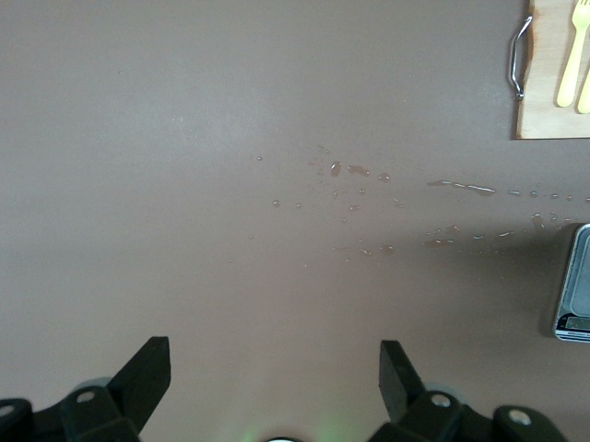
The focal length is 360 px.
So is the surface at (x=570, y=274) further from the camera than 40 cm, would you say? Return a boolean. True
Taking 40 cm as the threshold, is the surface at (x=76, y=30) beyond it from the camera? Return a boolean. True
Along the viewing direction, how far away is the surface at (x=503, y=248)? Reply in plain English. From the viewpoint of this photo, the surface at (x=503, y=248) is 59.6 cm away.
Report the depth value at the surface at (x=113, y=421). Reply in plain English. From the lens, the surface at (x=113, y=421) is about 8.9 cm away.
Report the depth value at the surface at (x=418, y=346). Reply in plain English. The surface at (x=418, y=346) is at a depth of 64.5 cm.
Quick one: depth of the surface at (x=240, y=426)? Reply in plain English. Seen from the camera, the surface at (x=240, y=426) lies at a depth of 70.7 cm.
What's the camera's distance to the surface at (x=108, y=165)? Reply in plain English. The estimated depth of the surface at (x=108, y=165) from the camera is 61.4 cm.
Now find how far the surface at (x=418, y=346) is from the surface at (x=76, y=30). Reply in plain English. Measured point to point, the surface at (x=76, y=30) and the surface at (x=418, y=346) are 78.7 cm apart.
